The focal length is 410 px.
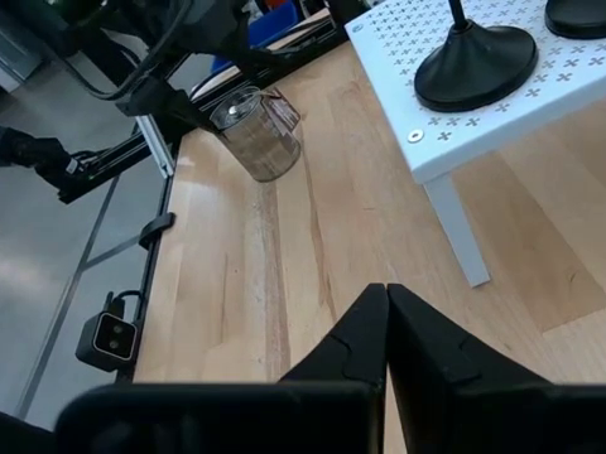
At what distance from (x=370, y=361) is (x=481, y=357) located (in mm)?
18

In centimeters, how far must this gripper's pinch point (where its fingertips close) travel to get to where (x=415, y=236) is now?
25.9

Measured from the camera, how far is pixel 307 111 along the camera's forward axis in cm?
58.9

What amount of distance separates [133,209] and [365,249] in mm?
2476

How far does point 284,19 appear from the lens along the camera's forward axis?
224.1cm

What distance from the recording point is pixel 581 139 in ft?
1.06

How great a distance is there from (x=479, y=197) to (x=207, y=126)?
29.9 centimetres

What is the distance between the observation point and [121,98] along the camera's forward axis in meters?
0.41

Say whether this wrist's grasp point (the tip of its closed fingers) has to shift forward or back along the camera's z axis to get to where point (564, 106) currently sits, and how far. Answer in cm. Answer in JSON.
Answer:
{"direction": "forward", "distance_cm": 8.1}

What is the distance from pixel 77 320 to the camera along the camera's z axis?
2136 mm

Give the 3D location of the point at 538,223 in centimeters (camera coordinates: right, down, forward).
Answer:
(18.2, -0.2, 29.9)

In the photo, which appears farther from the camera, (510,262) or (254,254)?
(254,254)

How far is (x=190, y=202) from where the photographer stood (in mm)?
601

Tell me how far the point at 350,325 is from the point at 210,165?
0.59 metres

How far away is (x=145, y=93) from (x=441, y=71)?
0.28m

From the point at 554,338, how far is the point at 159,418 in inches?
10.90

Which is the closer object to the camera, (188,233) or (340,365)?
(340,365)

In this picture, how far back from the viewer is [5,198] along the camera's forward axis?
397.3 centimetres

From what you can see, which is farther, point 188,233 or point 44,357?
point 44,357

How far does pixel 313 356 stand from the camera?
2.64 inches

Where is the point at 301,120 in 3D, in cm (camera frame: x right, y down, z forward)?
(-0.1, -15.1, 58.4)

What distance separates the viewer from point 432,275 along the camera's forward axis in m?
0.32

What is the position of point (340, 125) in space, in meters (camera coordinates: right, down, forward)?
(0.049, -0.130, 0.523)

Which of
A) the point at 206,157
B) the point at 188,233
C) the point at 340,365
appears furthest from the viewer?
the point at 206,157

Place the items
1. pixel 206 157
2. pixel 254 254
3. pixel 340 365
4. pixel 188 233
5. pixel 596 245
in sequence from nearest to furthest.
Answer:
1. pixel 340 365
2. pixel 596 245
3. pixel 254 254
4. pixel 188 233
5. pixel 206 157

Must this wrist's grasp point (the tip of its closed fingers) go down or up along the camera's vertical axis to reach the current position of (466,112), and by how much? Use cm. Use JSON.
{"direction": "up", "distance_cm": 8.1}

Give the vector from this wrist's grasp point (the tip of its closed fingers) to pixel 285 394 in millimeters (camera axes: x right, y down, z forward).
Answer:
(-22, -5, -72)
